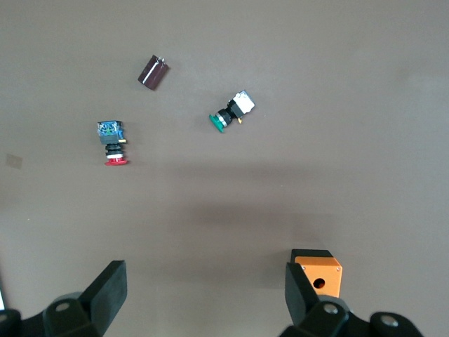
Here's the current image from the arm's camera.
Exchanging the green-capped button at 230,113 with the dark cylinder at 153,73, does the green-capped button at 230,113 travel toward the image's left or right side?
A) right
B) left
B)
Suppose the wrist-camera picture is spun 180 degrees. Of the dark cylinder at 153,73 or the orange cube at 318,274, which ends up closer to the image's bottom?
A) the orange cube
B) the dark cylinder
B)
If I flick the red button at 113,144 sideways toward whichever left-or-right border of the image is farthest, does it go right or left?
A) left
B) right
B)
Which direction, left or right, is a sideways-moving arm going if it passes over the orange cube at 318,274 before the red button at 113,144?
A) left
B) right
A)
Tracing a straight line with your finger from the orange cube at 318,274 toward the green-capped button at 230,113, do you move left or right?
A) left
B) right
A)
